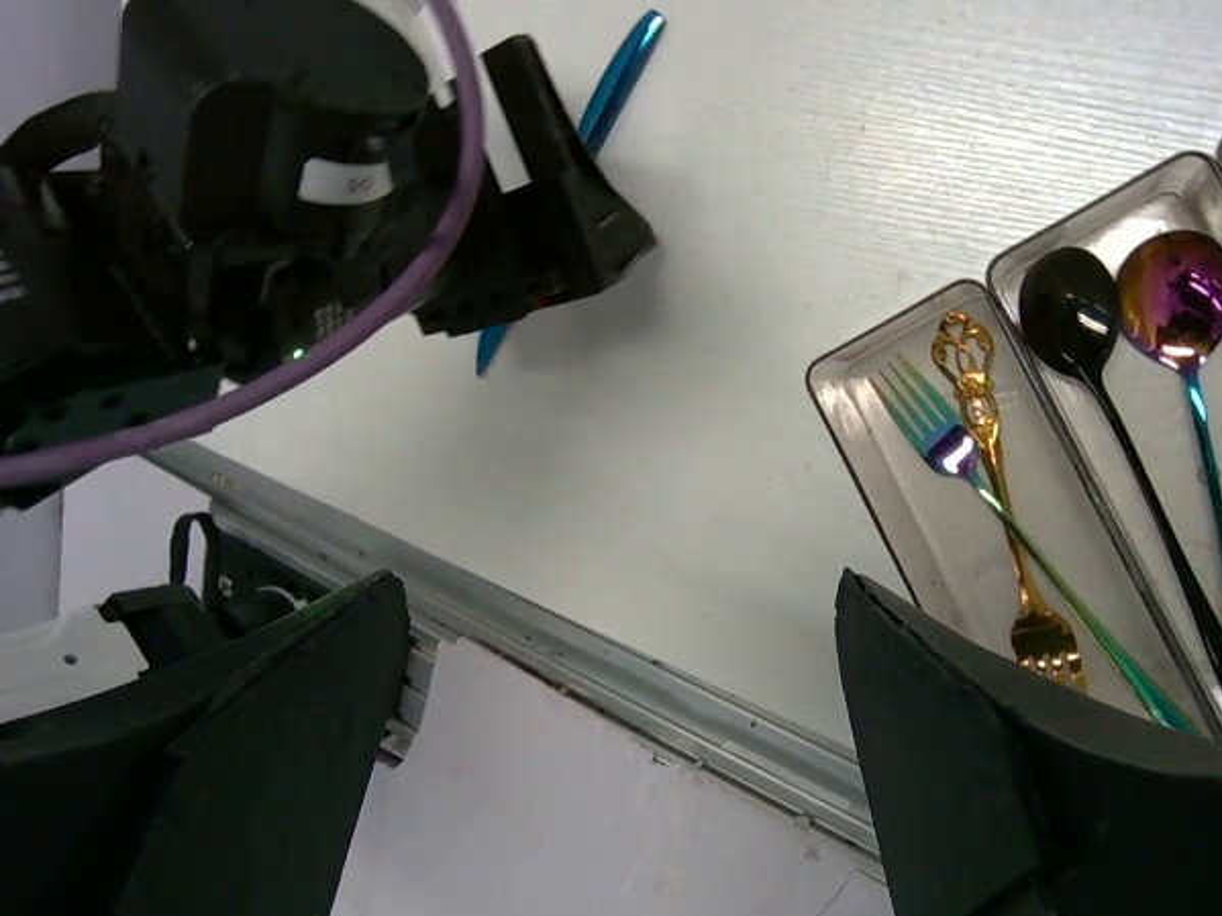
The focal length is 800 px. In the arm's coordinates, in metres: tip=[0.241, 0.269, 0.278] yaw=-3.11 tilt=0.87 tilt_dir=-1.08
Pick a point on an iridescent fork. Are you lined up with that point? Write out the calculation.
Iridescent fork: at (923, 413)
Where the gripper would land if it went straight down: (898, 473)
Error right in the image ≈ 0.010 m
Error up in the image ≈ 0.029 m
Image right, in the arm's axes = (cos(yaw), sin(yaw)) = (cos(-3.11), sin(-3.11)) = (-1.000, -0.032)
Image up, in the arm's axes = (-sin(yaw), cos(yaw)) = (0.032, -1.000)
Move = error right × image right + error up × image up = 0.010 × (-1.000, -0.032) + 0.029 × (0.032, -1.000) = (-0.009, -0.029) m
Target = tip + move = (0.241, 0.269) + (-0.009, -0.029) = (0.232, 0.240) m
Distance to move = √((-0.009)² + (-0.029)²) = 0.030 m
Lined up (within 0.02 m)? 0.030 ≥ 0.02, so no
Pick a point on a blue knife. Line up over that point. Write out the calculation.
Blue knife: at (615, 90)
Where the gripper would land if it went straight down: (898, 473)
Error right in the image ≈ -0.148 m
Error up in the image ≈ 0.192 m
Image right, in the arm's axes = (cos(yaw), sin(yaw)) = (cos(-3.11), sin(-3.11)) = (-1.000, -0.032)
Image up, in the arm's axes = (-sin(yaw), cos(yaw)) = (0.032, -1.000)
Move = error right × image right + error up × image up = -0.148 × (-1.000, -0.032) + 0.192 × (0.032, -1.000) = (0.154, -0.187) m
Target = tip + move = (0.241, 0.269) + (0.154, -0.187) = (0.395, 0.082) m
Distance to move = √(0.154² + (-0.187)²) = 0.242 m
Already lined up (within 0.02 m)? 0.242 ≥ 0.02, so no
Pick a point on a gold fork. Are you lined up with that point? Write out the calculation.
Gold fork: at (963, 351)
Where the gripper would land if it went straight down: (898, 473)
Error right in the image ≈ 0.027 m
Error up in the image ≈ 0.056 m
Image right, in the arm's axes = (cos(yaw), sin(yaw)) = (cos(-3.11), sin(-3.11)) = (-1.000, -0.032)
Image up, in the arm's axes = (-sin(yaw), cos(yaw)) = (0.032, -1.000)
Move = error right × image right + error up × image up = 0.027 × (-1.000, -0.032) + 0.056 × (0.032, -1.000) = (-0.025, -0.057) m
Target = tip + move = (0.241, 0.269) + (-0.025, -0.057) = (0.216, 0.212) m
Distance to move = √((-0.025)² + (-0.057)²) = 0.062 m
Lined up (within 0.02 m)? 0.062 ≥ 0.02, so no
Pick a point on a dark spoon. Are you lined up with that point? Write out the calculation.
Dark spoon: at (1067, 294)
Where the gripper would land if it went straight down: (898, 473)
Error right in the image ≈ 0.068 m
Error up in the image ≈ 0.079 m
Image right, in the arm's axes = (cos(yaw), sin(yaw)) = (cos(-3.11), sin(-3.11)) = (-1.000, -0.032)
Image up, in the arm's axes = (-sin(yaw), cos(yaw)) = (0.032, -1.000)
Move = error right × image right + error up × image up = 0.068 × (-1.000, -0.032) + 0.079 × (0.032, -1.000) = (-0.065, -0.081) m
Target = tip + move = (0.241, 0.269) + (-0.065, -0.081) = (0.176, 0.188) m
Distance to move = √((-0.065)² + (-0.081)²) = 0.104 m
Lined up (within 0.02 m)? 0.104 ≥ 0.02, so no
